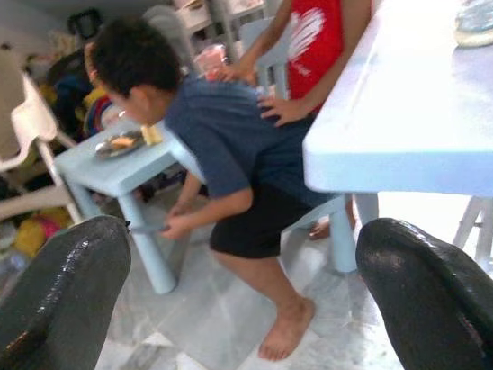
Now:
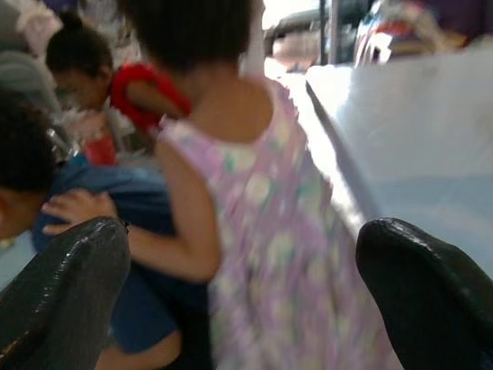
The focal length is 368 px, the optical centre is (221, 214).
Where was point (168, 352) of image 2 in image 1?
[242, 202]
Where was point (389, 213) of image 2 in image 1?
[351, 74]
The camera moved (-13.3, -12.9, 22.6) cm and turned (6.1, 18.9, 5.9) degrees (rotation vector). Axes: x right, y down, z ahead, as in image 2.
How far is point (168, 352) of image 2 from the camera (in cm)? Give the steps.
In image 1: (242, 202)
Lens distortion: small
Without the rotation = (242, 202) rotated by (-6.1, -18.9, -5.9) degrees = (119, 246)
Parallax in y = 246 - 352 = -106 px
Pixels from centre = 246 - 214 = 32 px
Depth = (focal length * move down - pixels from centre * move ahead) / parallax = (368 * (-12.9) - 32 * 22.6) / (-106) = (-4747.2 - 723.2) / (-106) = -5470.4 / (-106) = 51.6 cm
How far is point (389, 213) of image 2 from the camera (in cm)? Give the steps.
In image 1: (351, 74)
Lens distortion: small
Without the rotation = (351, 74) rotated by (-6.1, -18.9, -5.9) degrees = (211, 118)
Parallax in x = 211 - 389 = -178 px
Pixels from centre = 211 - 221 = -10 px
Depth = (focal length * move right - pixels from centre * move ahead) / parallax = (368 * (-13.3) - (-10) * 22.6) / (-178) = (-4894.4 - (-226)) / (-178) = -4668.4 / (-178) = 26.2 cm
